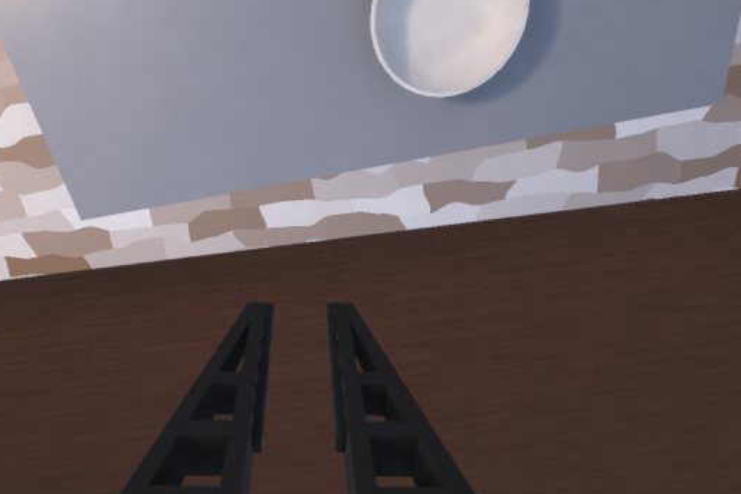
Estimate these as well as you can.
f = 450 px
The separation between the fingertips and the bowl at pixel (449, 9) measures 0.297 m.
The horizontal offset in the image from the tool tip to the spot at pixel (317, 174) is 0.013 m right.
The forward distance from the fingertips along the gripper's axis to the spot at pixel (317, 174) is 0.271 m.
